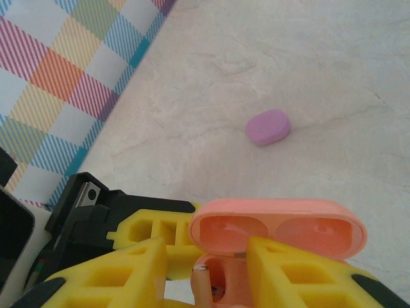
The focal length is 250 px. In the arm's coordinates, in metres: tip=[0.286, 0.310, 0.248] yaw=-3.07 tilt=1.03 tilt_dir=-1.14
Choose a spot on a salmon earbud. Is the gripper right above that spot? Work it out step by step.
Salmon earbud: at (201, 287)
Going straight down, the gripper lands at: (208, 250)
Offset right in the picture: about 0.000 m
Offset up in the picture: about -0.012 m
Picture right, in the arm's axes = (cos(yaw), sin(yaw)) = (cos(-3.07), sin(-3.07)) = (-0.997, -0.072)
Picture up, in the arm's axes = (-sin(yaw), cos(yaw)) = (0.072, -0.997)
Move = offset right * picture right + offset up * picture up = 0.000 * (-0.997, -0.072) + (-0.012) * (0.072, -0.997) = (-0.001, 0.012) m
Goal = tip + move = (0.286, 0.310) + (-0.001, 0.012) = (0.285, 0.322) m
Distance to move = sqrt((-0.001)^2 + 0.012^2) = 0.012 m
Lined up (within 0.02 m)? 0.012 < 0.02, so yes
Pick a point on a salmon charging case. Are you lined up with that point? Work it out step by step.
Salmon charging case: at (278, 229)
Going straight down, the gripper lands at: (208, 250)
Offset right in the picture: about 0.026 m
Offset up in the picture: about 0.005 m
Picture right, in the arm's axes = (cos(yaw), sin(yaw)) = (cos(-3.07), sin(-3.07)) = (-0.997, -0.072)
Picture up, in the arm's axes = (-sin(yaw), cos(yaw)) = (0.072, -0.997)
Move = offset right * picture right + offset up * picture up = 0.026 * (-0.997, -0.072) + 0.005 * (0.072, -0.997) = (-0.026, -0.007) m
Goal = tip + move = (0.286, 0.310) + (-0.026, -0.007) = (0.260, 0.303) m
Distance to move = sqrt((-0.026)^2 + (-0.007)^2) = 0.027 m
Lined up (within 0.02 m)? 0.027 >= 0.02, so no
